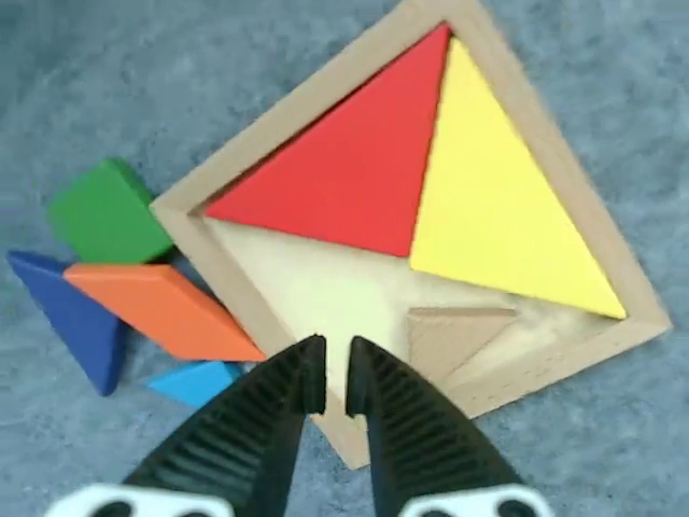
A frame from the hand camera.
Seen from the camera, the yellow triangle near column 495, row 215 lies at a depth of 14.2 centimeters.
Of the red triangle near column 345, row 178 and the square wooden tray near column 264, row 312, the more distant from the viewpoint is the square wooden tray.
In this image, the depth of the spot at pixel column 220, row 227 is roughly 16.5 centimeters.
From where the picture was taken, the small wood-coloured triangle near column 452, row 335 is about 15.7 centimeters away.
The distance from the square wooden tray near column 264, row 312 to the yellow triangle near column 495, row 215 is 8.4 centimeters.
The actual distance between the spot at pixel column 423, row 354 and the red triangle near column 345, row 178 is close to 6.4 centimeters.
